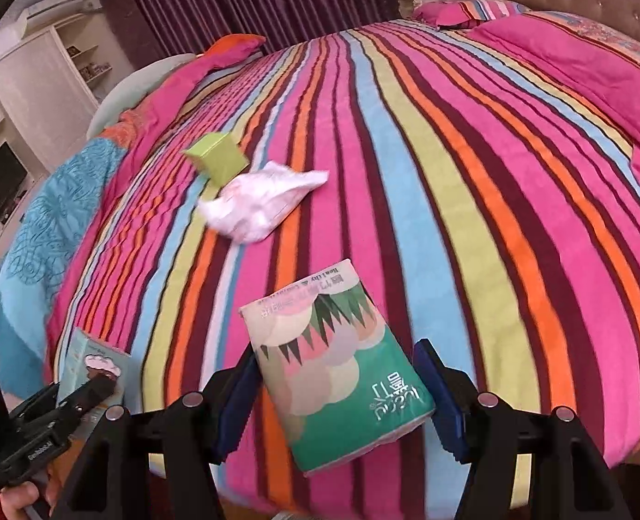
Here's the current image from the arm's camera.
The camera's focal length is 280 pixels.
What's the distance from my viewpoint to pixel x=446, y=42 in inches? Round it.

18 inches

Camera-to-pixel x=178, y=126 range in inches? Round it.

26 inches

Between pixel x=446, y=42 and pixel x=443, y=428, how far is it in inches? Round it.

29 inches

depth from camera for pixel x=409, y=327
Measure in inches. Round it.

6 inches

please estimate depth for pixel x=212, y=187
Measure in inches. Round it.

13 inches

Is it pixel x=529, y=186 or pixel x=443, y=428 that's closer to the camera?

Pixel x=443, y=428

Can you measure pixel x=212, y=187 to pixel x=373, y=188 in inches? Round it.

8 inches

